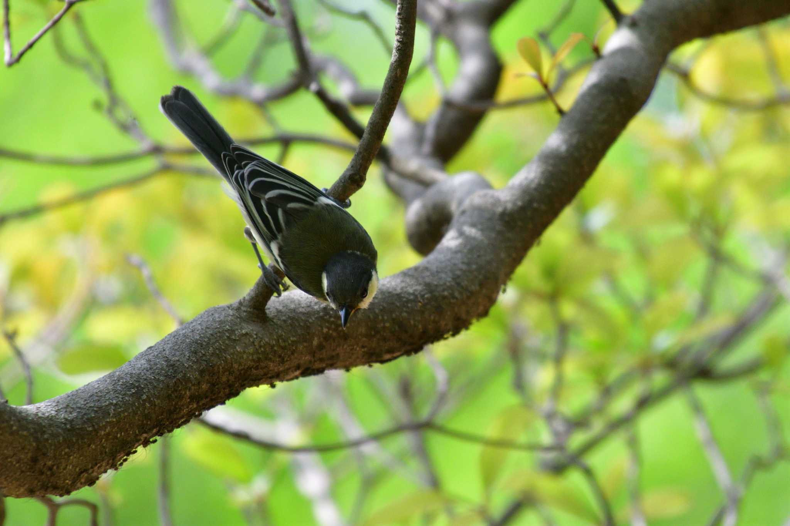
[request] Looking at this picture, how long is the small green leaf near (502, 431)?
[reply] 4.5 centimeters
